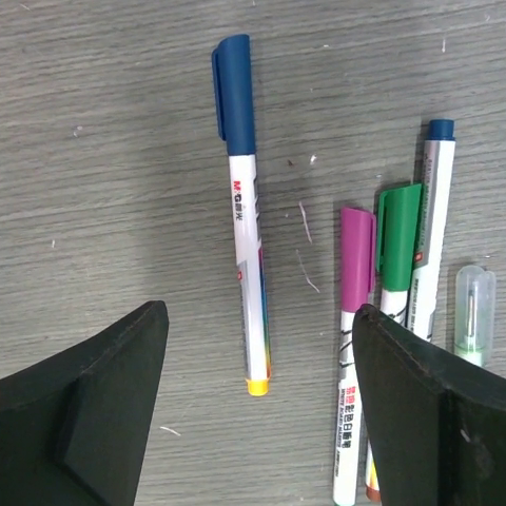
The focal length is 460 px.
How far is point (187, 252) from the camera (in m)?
0.19
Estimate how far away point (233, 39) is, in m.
0.16
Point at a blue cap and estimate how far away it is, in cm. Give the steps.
Location: (232, 67)
Edge pixels: (229, 37), (237, 155)
Apparent span = sqrt((237 - 229)^2 + (155 - 37)^2) = 118 px
True span ≈ 4.0 cm
Distance from the camera = focal length * true span / apparent span = 460 * 4.0 / 118 = 15.6 cm
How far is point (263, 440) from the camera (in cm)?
20.7
